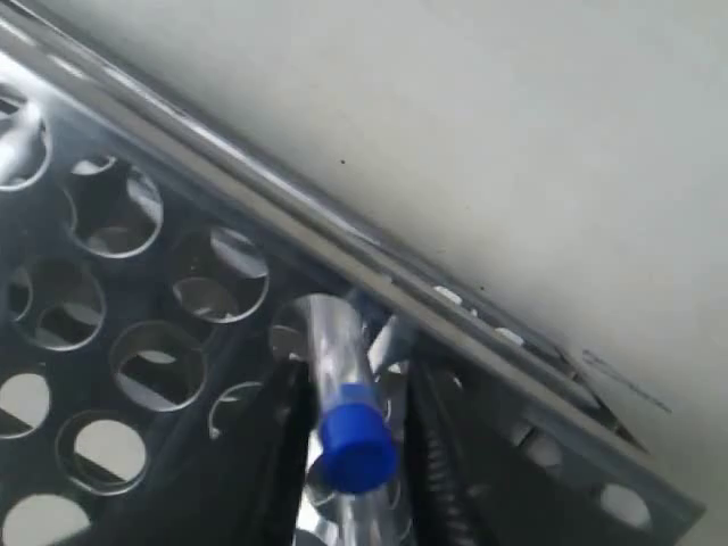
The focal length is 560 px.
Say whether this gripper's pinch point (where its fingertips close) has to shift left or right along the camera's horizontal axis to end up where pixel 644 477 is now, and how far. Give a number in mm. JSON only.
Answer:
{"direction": "right", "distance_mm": 64}

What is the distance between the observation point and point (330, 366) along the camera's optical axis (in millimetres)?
104

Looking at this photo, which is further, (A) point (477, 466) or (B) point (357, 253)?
(B) point (357, 253)

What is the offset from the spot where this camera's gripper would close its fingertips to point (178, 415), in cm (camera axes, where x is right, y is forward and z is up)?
(-4.2, 0.8, -0.6)

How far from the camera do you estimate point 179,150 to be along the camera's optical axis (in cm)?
11.9

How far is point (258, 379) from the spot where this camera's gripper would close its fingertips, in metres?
0.024

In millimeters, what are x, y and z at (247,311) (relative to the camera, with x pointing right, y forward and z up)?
(-25, 122, -13)

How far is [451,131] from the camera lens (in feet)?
0.645

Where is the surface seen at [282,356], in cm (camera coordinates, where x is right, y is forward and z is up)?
(-1.8, 12.4, -2.3)

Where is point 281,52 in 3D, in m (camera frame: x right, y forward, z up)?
(-0.028, 0.192, 0.068)

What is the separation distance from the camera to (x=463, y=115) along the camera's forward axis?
19.5 cm

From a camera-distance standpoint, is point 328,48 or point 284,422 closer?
point 284,422

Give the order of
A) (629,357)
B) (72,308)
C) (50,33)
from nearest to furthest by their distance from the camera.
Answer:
(72,308), (50,33), (629,357)

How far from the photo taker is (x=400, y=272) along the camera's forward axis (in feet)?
0.493

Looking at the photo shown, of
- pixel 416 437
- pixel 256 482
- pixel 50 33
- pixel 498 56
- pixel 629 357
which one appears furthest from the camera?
pixel 629 357

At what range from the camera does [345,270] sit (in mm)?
119

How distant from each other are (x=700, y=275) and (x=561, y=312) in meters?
0.051

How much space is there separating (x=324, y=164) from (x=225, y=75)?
4.5 centimetres

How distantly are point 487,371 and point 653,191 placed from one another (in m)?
0.117

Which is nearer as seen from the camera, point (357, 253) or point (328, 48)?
point (357, 253)

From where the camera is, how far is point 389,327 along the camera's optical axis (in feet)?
0.396

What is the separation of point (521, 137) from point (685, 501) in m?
0.120

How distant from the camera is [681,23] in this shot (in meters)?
0.187

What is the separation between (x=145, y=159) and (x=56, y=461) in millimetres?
75

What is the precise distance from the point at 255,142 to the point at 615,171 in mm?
127

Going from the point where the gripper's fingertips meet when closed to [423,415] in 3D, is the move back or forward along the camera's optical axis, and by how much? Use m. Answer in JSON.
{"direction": "back", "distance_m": 0.022}

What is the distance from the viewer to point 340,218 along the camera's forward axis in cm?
19.9
